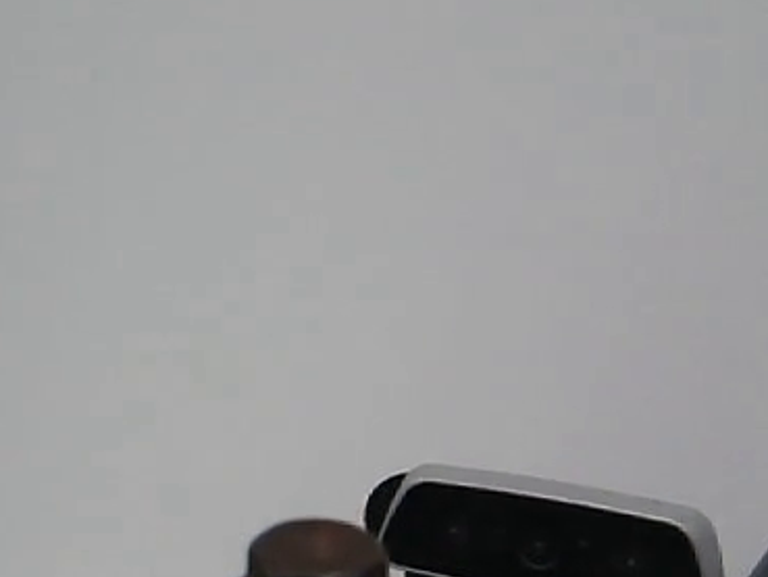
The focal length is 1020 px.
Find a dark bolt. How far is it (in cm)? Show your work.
Position in the image: (319, 573)
Endpoints: (248, 574), (388, 574)
Size in pixels = 388 - 248 = 140 px
True size ≈ 1.3 cm
Depth = focal length · true size / size in pixels = 1020 · 1.3 / 140 = 9.5 cm
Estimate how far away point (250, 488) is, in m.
0.709
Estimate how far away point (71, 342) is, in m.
0.724
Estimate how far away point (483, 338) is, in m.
0.648
